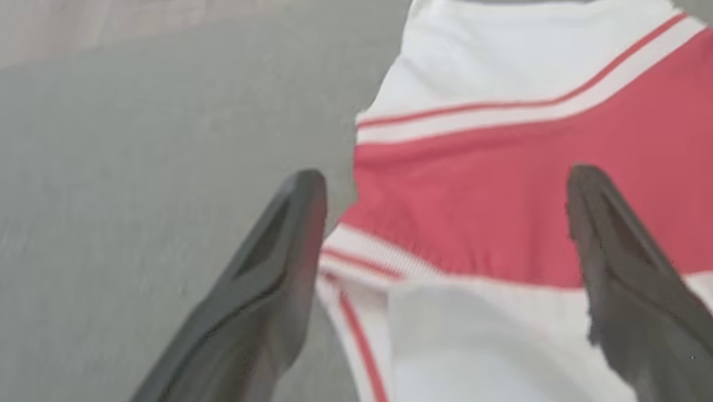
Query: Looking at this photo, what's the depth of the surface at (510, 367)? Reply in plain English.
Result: In this image, the depth of the surface at (510, 367) is roughly 18.3 cm.
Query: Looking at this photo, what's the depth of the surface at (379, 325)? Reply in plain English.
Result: In this image, the depth of the surface at (379, 325) is roughly 20.8 cm.
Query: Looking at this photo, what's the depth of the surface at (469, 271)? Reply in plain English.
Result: In this image, the depth of the surface at (469, 271) is roughly 21.2 cm.
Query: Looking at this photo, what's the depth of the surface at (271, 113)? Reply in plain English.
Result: In this image, the depth of the surface at (271, 113) is roughly 29.7 cm.
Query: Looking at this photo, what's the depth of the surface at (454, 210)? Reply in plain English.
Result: In this image, the depth of the surface at (454, 210) is roughly 22.9 cm.
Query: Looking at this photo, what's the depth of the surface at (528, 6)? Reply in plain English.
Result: In this image, the depth of the surface at (528, 6) is roughly 31.3 cm.
